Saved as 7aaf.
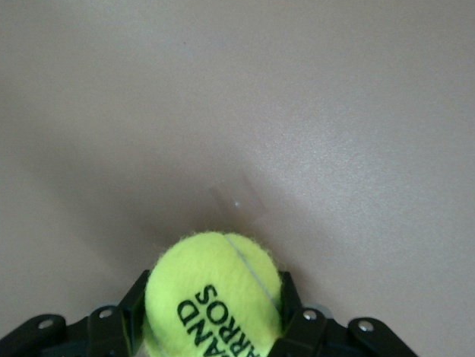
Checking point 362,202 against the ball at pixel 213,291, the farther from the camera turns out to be point 362,202.
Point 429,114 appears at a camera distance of 0.169 meters.
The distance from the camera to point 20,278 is 0.186 meters.
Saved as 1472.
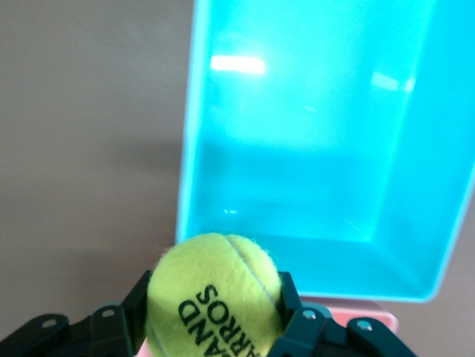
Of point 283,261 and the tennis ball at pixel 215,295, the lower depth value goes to the tennis ball at pixel 215,295.
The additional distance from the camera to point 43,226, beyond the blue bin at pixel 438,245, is 0.057 meters.
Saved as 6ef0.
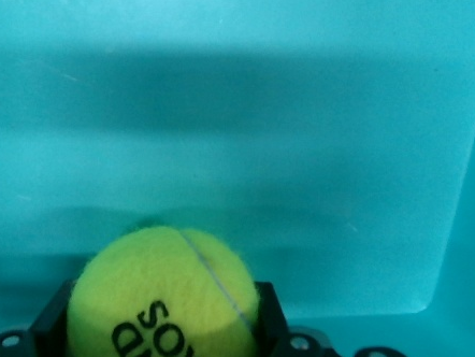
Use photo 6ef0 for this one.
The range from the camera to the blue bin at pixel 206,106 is 0.158 meters.
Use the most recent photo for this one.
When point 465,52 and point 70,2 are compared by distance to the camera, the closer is point 70,2.
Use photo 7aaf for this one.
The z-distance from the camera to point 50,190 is 0.187 meters.
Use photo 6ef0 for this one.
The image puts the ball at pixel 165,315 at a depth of 0.115 meters.
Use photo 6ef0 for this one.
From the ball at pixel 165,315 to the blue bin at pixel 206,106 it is 0.079 meters.
